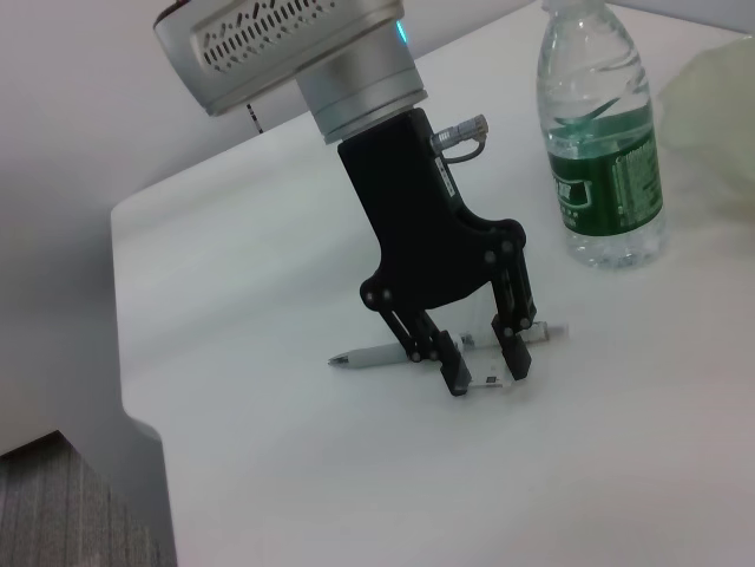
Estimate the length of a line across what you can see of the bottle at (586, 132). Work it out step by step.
Actual size ~ 5.7 cm
Edge pixels: (545, 138), (652, 125)
Apparent size = sqrt((652 - 545)**2 + (138 - 125)**2) = 108 px
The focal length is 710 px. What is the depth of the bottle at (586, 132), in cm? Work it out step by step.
Distance from the camera = focal length * actual size / apparent size = 710 * 5.7 / 108 = 37.5 cm
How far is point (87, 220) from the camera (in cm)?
80.5
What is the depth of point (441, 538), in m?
0.333
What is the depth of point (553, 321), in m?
0.423
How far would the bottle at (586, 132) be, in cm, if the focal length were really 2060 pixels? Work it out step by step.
Distance from the camera = focal length * actual size / apparent size = 2060 * 5.7 / 108 = 108.7 cm
